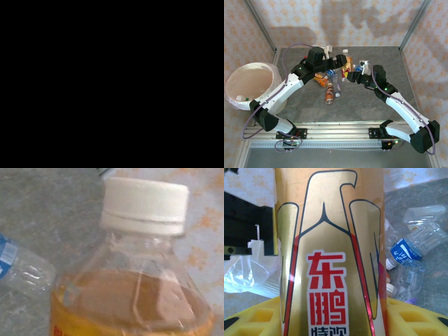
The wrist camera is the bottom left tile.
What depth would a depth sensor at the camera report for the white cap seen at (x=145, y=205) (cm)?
10.5
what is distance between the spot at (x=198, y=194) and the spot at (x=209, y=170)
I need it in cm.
5.7
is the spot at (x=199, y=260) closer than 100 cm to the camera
Yes.
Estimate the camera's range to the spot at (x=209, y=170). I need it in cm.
67.8
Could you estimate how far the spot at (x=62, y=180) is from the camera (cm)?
67.5
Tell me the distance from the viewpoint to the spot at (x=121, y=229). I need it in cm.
10.9
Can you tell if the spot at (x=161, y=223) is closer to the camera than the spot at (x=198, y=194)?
Yes.
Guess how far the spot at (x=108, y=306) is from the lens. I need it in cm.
9.5
